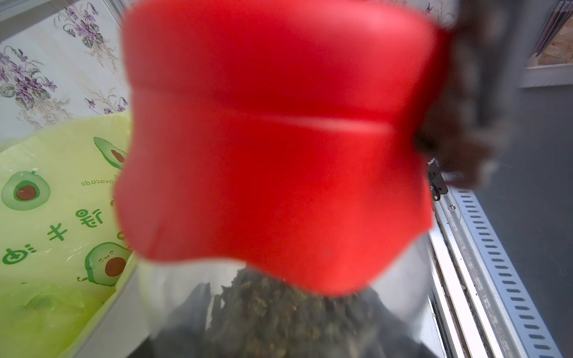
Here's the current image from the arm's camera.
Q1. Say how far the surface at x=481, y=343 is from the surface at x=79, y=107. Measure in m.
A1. around 0.907 metres

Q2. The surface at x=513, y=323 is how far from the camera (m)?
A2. around 0.298 metres

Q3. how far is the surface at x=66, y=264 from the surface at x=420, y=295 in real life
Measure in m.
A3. around 0.518 metres

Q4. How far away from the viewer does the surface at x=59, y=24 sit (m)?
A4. around 0.459 metres

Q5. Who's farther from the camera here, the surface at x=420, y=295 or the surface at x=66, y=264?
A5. the surface at x=420, y=295

